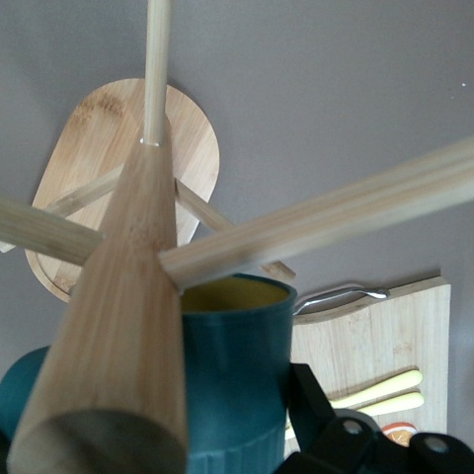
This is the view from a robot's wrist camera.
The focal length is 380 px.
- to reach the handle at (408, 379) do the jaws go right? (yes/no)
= Yes
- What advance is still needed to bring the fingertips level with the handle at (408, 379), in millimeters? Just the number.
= 252
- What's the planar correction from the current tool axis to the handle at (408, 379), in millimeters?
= right 241 and down 115
